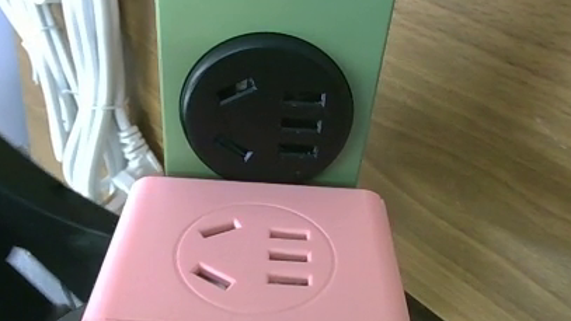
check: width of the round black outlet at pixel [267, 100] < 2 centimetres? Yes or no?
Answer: No
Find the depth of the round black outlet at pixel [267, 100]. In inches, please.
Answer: It's 4.4 inches away.
